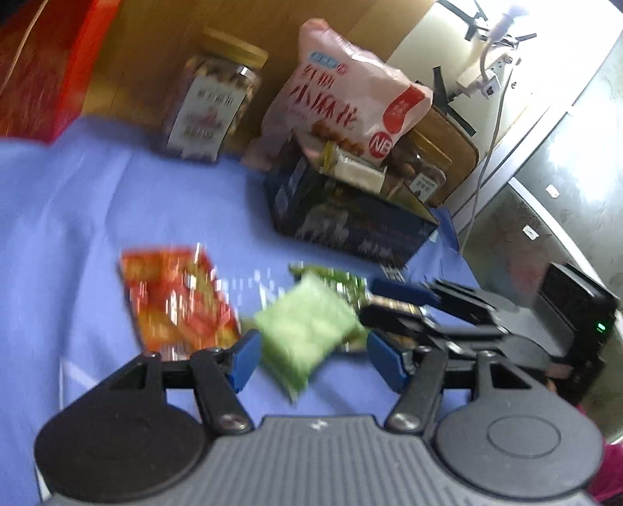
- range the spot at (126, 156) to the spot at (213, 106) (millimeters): 110
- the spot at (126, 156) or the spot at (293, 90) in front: spot at (126, 156)
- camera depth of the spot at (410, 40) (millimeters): 352
